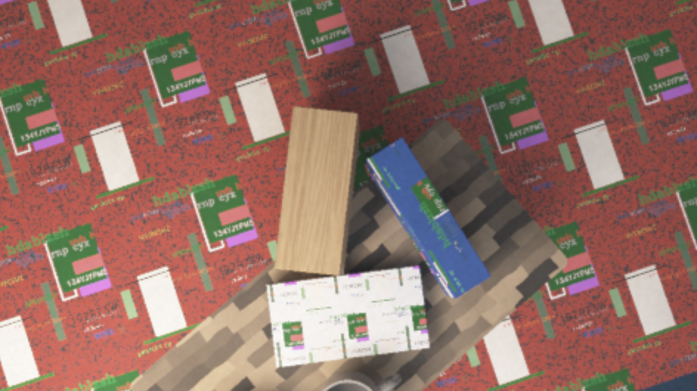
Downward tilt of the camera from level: 85 deg
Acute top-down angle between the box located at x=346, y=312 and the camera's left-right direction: 7 deg
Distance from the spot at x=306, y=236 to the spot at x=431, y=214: 15.1 centimeters
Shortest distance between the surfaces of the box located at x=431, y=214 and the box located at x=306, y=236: 1.7 centimeters
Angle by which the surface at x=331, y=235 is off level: 0 deg
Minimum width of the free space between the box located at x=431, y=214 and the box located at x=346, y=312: 1.1 centimeters
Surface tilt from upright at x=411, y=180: 90 deg
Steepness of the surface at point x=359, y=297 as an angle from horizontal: 0 deg
